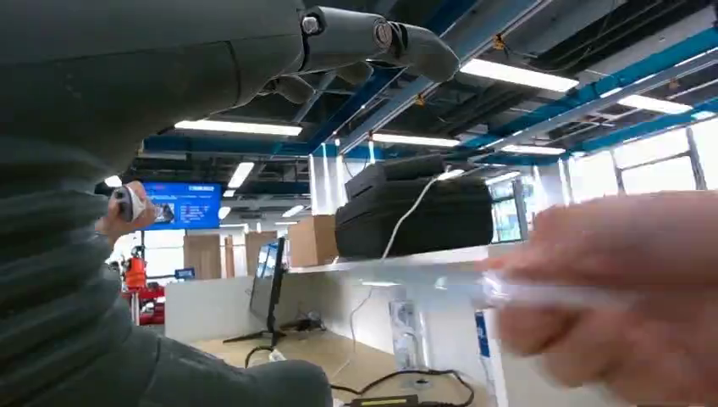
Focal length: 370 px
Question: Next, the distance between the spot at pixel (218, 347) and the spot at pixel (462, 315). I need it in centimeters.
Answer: 84.9 centimeters

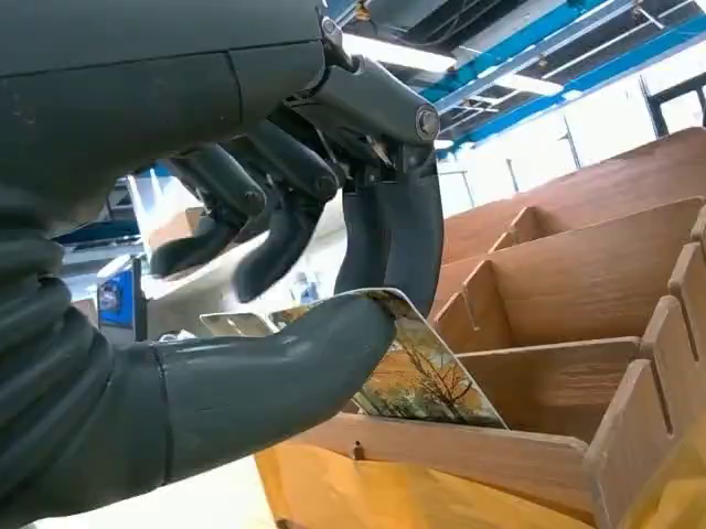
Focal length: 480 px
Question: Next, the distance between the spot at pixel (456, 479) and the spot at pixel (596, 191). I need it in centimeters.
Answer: 16.3 centimeters

